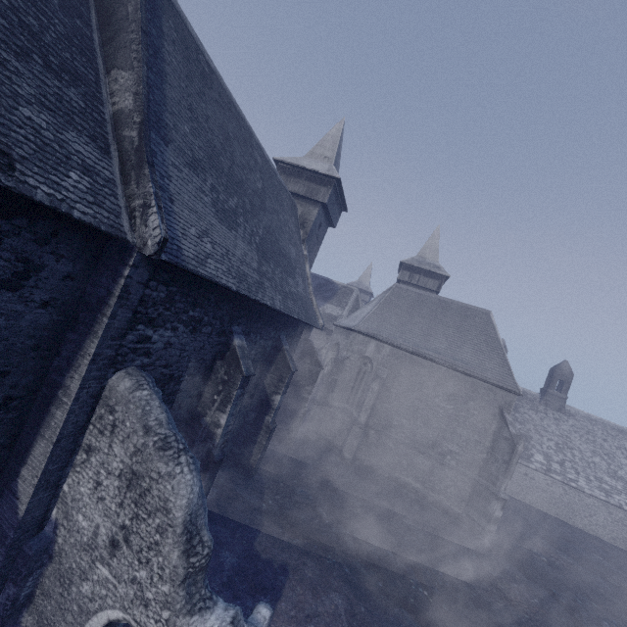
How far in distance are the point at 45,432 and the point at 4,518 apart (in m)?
1.60

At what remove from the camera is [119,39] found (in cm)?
634

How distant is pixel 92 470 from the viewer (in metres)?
5.65

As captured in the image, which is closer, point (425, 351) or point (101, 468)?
point (101, 468)

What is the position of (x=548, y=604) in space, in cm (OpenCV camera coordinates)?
(944, 1173, 1262)

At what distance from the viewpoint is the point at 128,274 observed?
546 centimetres

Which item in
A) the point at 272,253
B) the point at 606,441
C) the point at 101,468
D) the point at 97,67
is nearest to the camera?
the point at 101,468

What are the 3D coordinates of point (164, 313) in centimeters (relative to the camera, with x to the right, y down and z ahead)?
(-314, -1, 659)

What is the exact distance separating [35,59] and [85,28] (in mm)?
2306

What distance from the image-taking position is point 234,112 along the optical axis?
1114cm

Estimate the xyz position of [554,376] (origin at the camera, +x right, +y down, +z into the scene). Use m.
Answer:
(23.93, 6.29, 31.19)

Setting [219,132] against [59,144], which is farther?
[219,132]

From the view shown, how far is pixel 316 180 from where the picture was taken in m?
18.6

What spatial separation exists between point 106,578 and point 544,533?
25.9m

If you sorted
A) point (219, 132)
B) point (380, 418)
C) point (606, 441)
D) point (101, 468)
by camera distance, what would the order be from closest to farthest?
point (101, 468), point (219, 132), point (380, 418), point (606, 441)

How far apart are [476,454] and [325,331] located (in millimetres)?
13845

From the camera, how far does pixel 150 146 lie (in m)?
5.86

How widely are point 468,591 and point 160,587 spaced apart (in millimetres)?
11963

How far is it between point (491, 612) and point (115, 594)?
1235 cm

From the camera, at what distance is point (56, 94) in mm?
4820

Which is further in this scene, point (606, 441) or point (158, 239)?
point (606, 441)

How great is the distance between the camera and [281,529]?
10.7 meters

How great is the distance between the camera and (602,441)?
1126 inches
